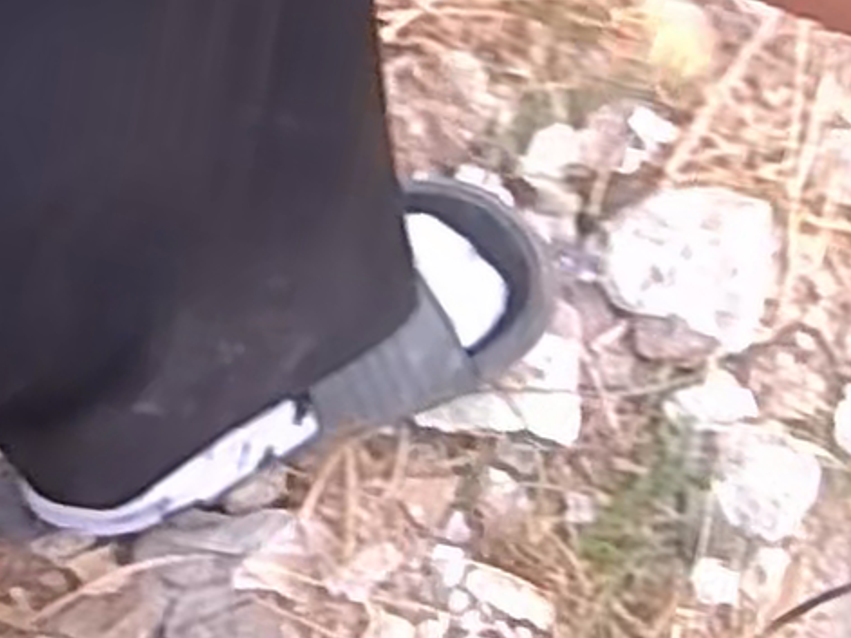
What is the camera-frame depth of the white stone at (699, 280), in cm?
66.3
